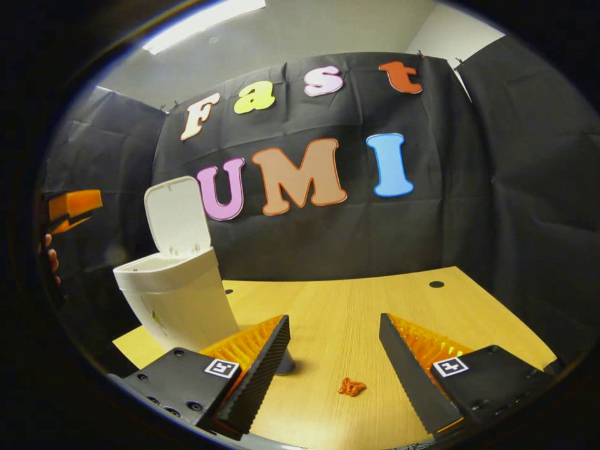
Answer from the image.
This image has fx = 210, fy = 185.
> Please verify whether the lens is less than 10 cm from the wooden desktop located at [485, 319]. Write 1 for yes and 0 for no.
0
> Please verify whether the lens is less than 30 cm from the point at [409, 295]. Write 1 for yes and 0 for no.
0
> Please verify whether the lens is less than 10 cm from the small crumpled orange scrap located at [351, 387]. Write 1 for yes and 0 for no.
0
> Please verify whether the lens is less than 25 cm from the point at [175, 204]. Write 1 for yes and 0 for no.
0
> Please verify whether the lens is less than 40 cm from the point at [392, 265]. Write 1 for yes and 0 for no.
0
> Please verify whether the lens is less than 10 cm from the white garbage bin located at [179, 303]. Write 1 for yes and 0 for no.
0
